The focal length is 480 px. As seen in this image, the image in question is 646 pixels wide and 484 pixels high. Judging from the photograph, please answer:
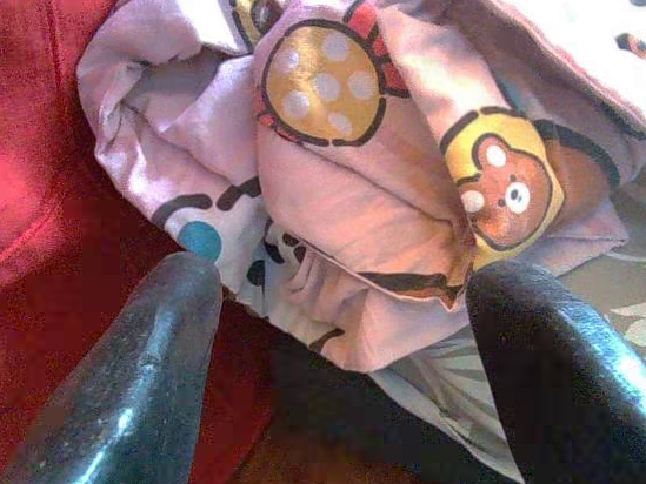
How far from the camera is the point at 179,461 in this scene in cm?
7.1

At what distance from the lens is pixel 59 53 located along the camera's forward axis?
0.251m

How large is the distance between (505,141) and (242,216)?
145 millimetres

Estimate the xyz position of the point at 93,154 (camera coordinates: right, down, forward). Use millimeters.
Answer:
(-144, -55, 293)

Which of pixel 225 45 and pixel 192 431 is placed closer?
pixel 192 431

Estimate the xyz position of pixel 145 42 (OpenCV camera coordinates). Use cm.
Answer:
(-10.2, -11.4, 26.8)

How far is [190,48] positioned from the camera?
0.271 metres

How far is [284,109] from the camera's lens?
0.819 feet

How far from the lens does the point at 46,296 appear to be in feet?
0.923

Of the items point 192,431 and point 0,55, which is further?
point 0,55

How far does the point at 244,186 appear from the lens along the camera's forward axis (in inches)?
10.72

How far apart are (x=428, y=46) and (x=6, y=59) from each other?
0.641 feet

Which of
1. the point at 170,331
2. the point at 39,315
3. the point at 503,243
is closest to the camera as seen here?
the point at 170,331

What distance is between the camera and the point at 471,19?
0.725 feet

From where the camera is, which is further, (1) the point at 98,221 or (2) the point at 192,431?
(1) the point at 98,221

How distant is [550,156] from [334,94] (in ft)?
0.352

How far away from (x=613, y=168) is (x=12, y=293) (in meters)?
0.319

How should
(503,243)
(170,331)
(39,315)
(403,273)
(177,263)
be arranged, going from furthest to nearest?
1. (39,315)
2. (403,273)
3. (503,243)
4. (177,263)
5. (170,331)

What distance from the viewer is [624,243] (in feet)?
0.847

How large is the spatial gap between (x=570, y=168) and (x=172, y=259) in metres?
0.192

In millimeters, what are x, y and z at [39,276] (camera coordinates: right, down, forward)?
(-168, 20, 272)

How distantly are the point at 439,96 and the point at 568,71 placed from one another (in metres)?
0.055

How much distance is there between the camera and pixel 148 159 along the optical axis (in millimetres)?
281
